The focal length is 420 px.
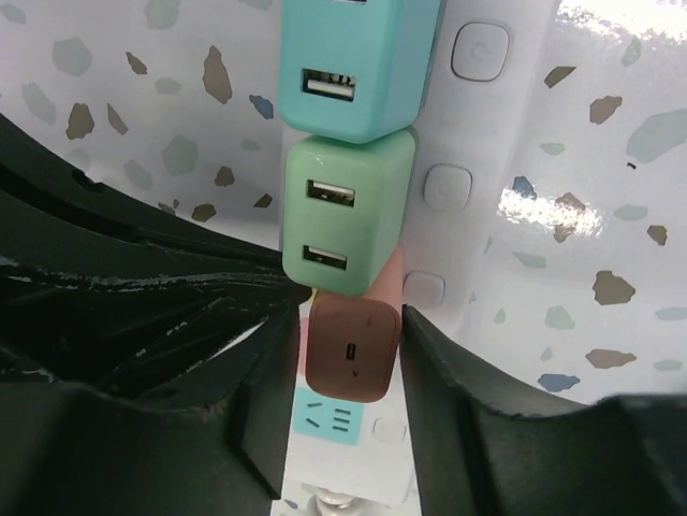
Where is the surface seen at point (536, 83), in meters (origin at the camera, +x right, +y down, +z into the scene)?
(0.065, -0.064, 0.149)

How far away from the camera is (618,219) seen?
6.54 inches

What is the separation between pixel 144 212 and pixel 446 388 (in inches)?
3.86

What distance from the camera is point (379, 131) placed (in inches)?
3.88

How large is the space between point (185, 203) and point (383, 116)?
137 mm

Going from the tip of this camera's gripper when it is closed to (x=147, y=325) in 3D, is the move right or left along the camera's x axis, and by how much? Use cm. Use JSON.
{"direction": "left", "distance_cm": 6.1}

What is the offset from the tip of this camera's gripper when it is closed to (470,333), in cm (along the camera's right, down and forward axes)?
(5.9, 1.6, 5.6)

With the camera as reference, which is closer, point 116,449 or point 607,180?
point 116,449

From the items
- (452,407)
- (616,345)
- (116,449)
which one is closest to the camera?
(116,449)

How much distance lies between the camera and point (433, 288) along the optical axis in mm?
162

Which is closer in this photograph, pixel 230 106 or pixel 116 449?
pixel 116 449

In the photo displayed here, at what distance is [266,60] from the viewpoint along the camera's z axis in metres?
0.163

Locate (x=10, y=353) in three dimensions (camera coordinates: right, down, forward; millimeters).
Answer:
(-77, 20, 94)

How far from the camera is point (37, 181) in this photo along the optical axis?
99 mm

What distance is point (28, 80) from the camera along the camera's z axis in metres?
0.186

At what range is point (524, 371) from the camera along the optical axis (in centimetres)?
21.0

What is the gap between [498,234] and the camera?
0.179 meters

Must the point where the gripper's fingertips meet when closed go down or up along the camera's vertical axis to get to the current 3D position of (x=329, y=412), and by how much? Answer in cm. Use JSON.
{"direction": "down", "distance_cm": 5.6}

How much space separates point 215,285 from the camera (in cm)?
13.0

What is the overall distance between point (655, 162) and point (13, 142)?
0.200m

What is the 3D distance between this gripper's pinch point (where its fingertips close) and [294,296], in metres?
0.022

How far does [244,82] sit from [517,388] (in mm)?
151

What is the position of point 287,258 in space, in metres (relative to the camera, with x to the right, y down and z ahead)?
(-0.018, -0.002, 0.119)

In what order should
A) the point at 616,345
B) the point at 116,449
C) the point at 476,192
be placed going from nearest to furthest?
the point at 116,449 < the point at 476,192 < the point at 616,345

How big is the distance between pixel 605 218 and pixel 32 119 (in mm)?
257

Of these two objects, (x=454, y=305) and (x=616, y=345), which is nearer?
(x=454, y=305)
